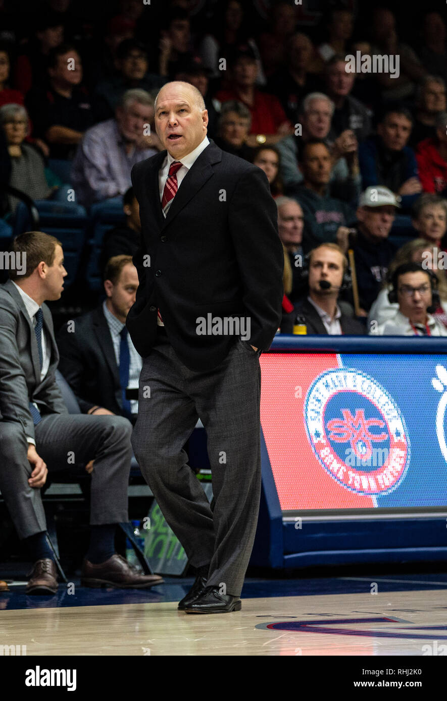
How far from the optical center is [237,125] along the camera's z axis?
15391 mm

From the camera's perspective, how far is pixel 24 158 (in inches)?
566

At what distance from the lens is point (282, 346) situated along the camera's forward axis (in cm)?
926

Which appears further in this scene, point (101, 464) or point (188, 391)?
point (101, 464)

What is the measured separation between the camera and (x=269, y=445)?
8953mm

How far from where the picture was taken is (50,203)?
1352 cm

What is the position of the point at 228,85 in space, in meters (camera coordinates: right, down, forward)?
(0.04, -2.25, 17.72)

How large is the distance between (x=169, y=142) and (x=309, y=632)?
2.05m

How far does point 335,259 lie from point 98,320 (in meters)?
2.13

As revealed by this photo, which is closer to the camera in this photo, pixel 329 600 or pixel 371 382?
pixel 329 600

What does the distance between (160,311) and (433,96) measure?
40.7ft

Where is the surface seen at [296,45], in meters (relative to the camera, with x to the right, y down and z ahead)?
(0.64, -2.68, 18.31)

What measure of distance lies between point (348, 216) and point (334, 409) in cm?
694

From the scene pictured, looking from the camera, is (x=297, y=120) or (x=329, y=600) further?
(x=297, y=120)

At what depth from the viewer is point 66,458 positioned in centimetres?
924

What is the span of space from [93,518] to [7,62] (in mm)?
7121

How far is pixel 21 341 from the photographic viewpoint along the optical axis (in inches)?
360

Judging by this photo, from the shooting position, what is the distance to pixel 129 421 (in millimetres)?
9781

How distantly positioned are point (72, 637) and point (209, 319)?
1.54 m

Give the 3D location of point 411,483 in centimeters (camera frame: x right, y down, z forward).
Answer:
(84, 59, 930)

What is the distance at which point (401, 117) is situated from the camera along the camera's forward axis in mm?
17766
